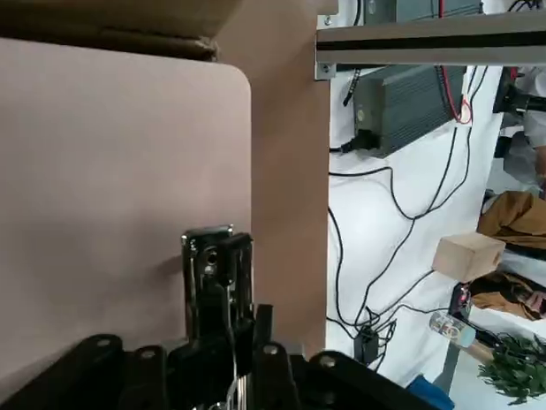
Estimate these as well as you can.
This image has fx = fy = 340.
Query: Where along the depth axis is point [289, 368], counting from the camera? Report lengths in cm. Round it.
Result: 10
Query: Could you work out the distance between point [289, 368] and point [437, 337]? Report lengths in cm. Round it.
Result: 130
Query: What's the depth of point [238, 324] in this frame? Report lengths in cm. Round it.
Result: 12
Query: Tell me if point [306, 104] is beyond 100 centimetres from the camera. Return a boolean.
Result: false
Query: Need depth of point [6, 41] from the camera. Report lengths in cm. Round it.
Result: 10
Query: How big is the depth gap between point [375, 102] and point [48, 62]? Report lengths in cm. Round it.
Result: 40
